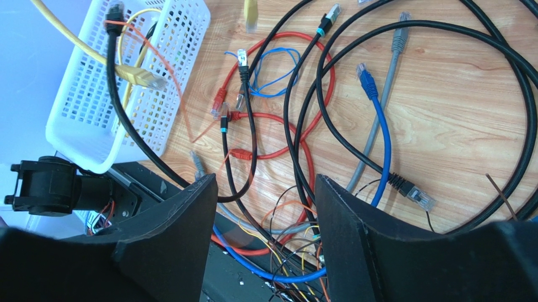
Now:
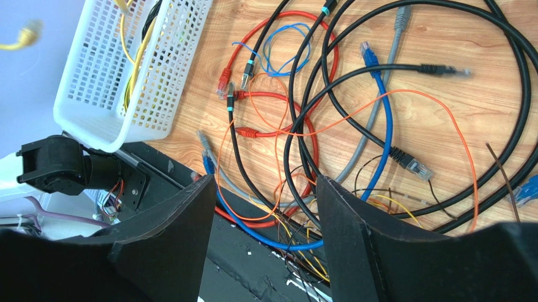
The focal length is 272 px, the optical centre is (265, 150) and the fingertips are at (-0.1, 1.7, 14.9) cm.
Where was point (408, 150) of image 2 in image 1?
[408, 176]
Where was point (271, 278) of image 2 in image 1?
out of view
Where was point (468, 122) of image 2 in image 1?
[471, 147]
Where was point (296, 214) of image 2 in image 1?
[290, 241]
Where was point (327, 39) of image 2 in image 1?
[323, 60]
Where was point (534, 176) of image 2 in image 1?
out of view
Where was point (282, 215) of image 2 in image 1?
[276, 242]
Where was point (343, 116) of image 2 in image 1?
[338, 139]
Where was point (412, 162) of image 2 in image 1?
[412, 190]
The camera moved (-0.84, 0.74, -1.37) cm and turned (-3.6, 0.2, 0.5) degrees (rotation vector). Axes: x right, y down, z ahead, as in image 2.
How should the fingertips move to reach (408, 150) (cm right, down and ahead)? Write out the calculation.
In image 1: (408, 176)
Lens distortion: small
With the camera's turn undone = (408, 176) rotated by (3.6, -0.2, -0.5) degrees = (406, 158)
Shift in y = 158 - 150 = 8 px, too small to triangulate
Estimated depth ≈ 27.9 cm
Right of the camera = (x - centre x) · depth / focal length = (408 - 265) · 27.9 / 272 = 14.7 cm
Down from the camera = (y - centre y) · depth / focal length = (150 - 150) · 27.9 / 272 = 0.0 cm
Offset = (right, down, depth) - fingertips = (14.7, 0.0, 27.9) - (-0.1, 1.7, 14.9) = (14.8, -1.7, 13.0) cm
Between the fingers? no
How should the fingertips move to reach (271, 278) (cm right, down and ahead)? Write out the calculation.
In image 1: out of view, so can't triangulate
Estimated depth ≈ 33.6 cm
Right of the camera ≈ 0.7 cm
Down from the camera ≈ 16.1 cm
Offset = (right, down, depth) - fingertips = (0.7, 16.1, 33.6) - (-0.1, 1.7, 14.9) = (0.8, 14.4, 18.7) cm
Between the fingers? no
